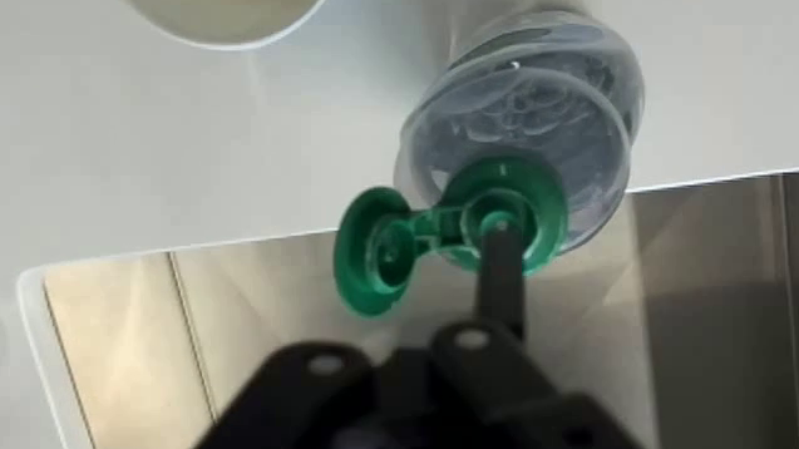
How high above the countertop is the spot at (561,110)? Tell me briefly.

It's 18.3 cm up.

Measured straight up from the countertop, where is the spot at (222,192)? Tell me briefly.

It's 0.0 cm up.

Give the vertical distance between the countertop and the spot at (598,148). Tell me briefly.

It's 18.4 cm up.

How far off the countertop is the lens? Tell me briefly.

It's 42.1 cm up.

